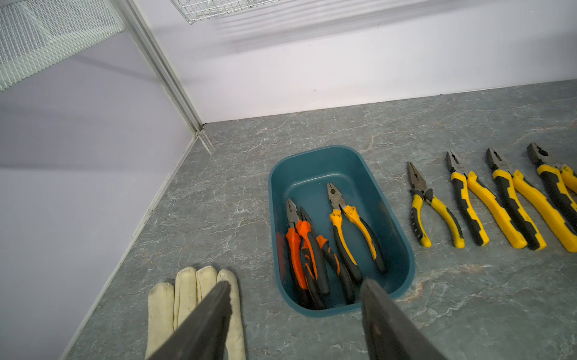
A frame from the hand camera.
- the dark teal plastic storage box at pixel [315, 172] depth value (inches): 16.0
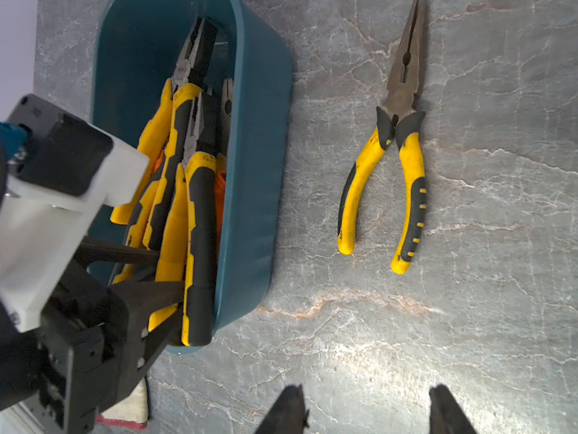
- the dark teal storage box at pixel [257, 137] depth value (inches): 9.4
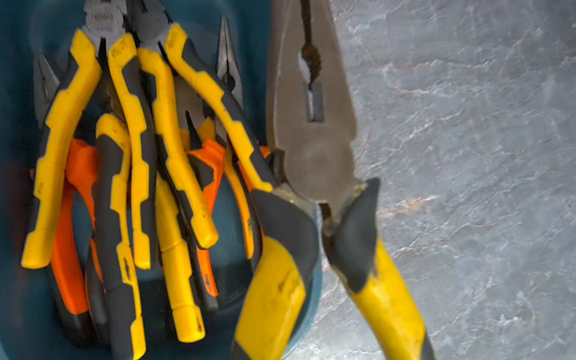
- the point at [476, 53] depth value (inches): 12.4
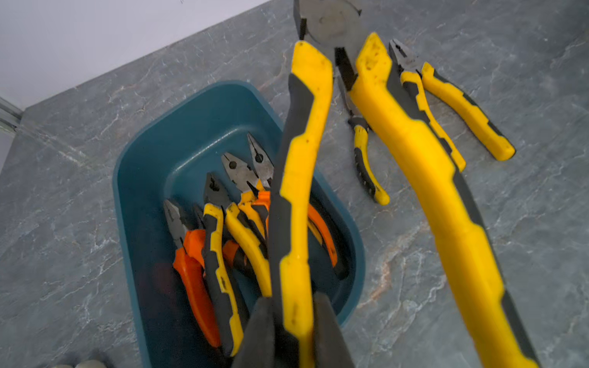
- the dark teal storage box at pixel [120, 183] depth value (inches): 9.7
